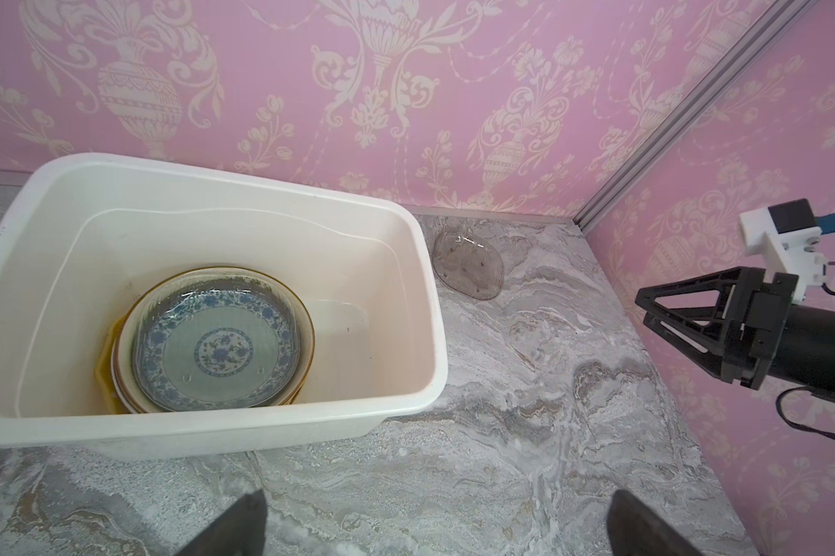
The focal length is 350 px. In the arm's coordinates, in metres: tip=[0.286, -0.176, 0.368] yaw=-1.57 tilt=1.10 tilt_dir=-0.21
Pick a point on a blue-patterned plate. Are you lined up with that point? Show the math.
Blue-patterned plate: pixel (218, 339)
Spot straight below the gripper: (301, 554)
Gap right in the image: about -0.128 m
Gap up in the image: about 0.183 m
Image right, in the arm's axes = (cos(yaw), sin(yaw)) = (cos(-1.57), sin(-1.57)) = (0.001, -1.000)
Image up, in the arm's axes = (-sin(yaw), cos(yaw)) = (1.000, 0.001)
Move = gap right * image right + gap up * image up = -0.128 * (0.001, -1.000) + 0.183 * (1.000, 0.001) = (0.183, 0.128) m
Target = tip + move = (0.286, -0.176) + (0.183, 0.128) = (0.469, -0.048) m
Distance to move = sqrt(0.183^2 + 0.128^2) = 0.223 m
Lined up (within 0.02 m)? 0.223 >= 0.02, so no
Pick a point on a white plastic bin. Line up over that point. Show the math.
White plastic bin: pixel (110, 221)
Spot straight below the gripper: (301, 554)
Gap right in the image: about -0.235 m
Gap up in the image: about 0.246 m
Image right, in the arm's axes = (cos(yaw), sin(yaw)) = (cos(-1.57), sin(-1.57)) = (0.001, -1.000)
Image up, in the arm's axes = (-sin(yaw), cos(yaw)) = (1.000, 0.001)
Move = gap right * image right + gap up * image up = -0.235 * (0.001, -1.000) + 0.246 * (1.000, 0.001) = (0.246, 0.235) m
Target = tip + move = (0.286, -0.176) + (0.246, 0.235) = (0.532, 0.059) m
Distance to move = sqrt(0.246^2 + 0.235^2) = 0.340 m
Already lined up (within 0.02 m)? 0.340 >= 0.02, so no
